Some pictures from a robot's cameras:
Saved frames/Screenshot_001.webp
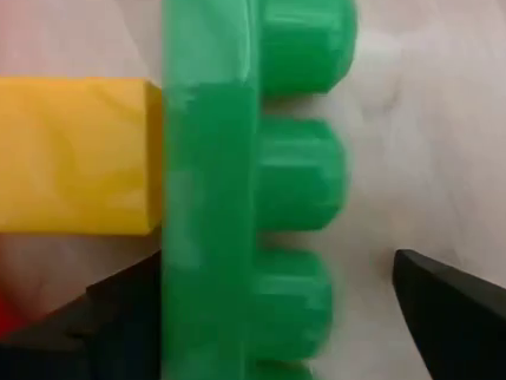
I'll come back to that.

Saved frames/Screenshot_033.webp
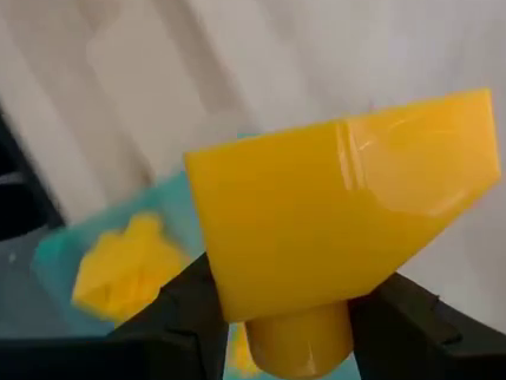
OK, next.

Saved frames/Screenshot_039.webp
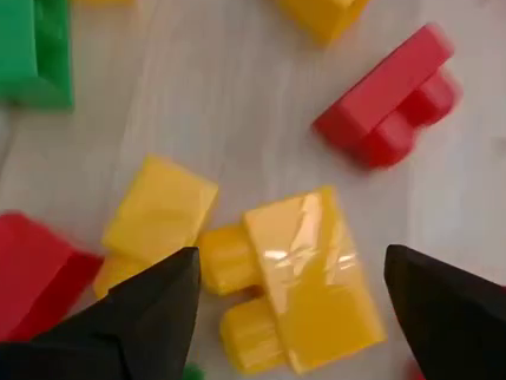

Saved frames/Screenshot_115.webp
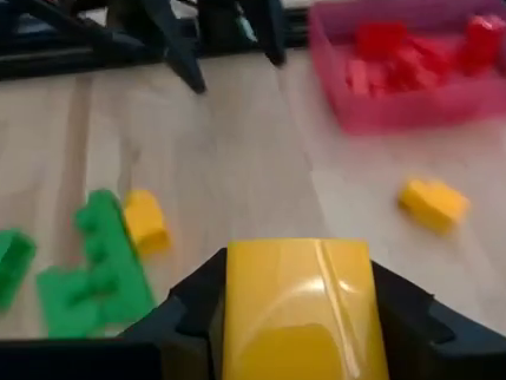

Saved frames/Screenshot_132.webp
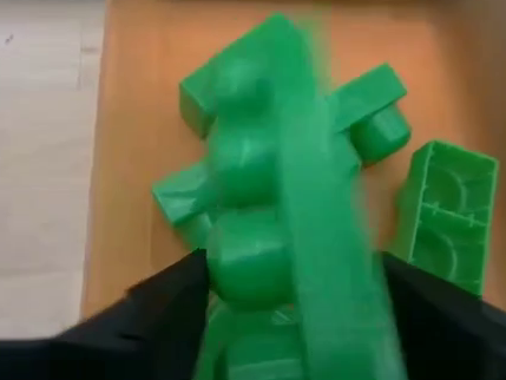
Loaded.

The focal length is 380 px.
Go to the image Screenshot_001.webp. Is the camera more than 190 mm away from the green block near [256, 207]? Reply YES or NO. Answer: NO
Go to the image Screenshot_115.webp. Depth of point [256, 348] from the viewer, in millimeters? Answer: Its depth is about 69 mm.
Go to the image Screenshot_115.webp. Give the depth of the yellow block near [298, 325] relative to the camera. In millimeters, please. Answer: The yellow block near [298, 325] sits about 70 mm away.
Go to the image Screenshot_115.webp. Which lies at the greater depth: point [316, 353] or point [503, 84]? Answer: I think point [503, 84].
